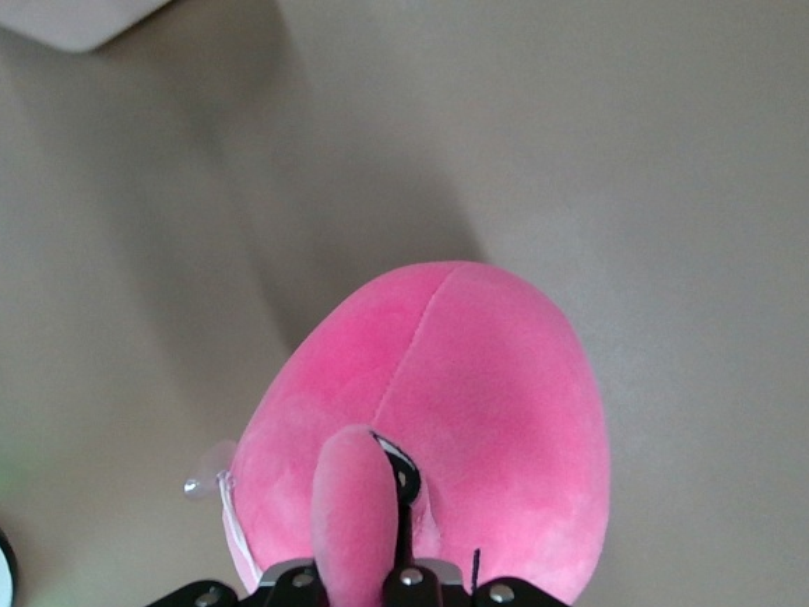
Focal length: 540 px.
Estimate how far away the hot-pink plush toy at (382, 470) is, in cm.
19.7
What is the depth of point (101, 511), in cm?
53.7
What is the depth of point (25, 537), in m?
0.558
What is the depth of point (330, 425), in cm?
18.1
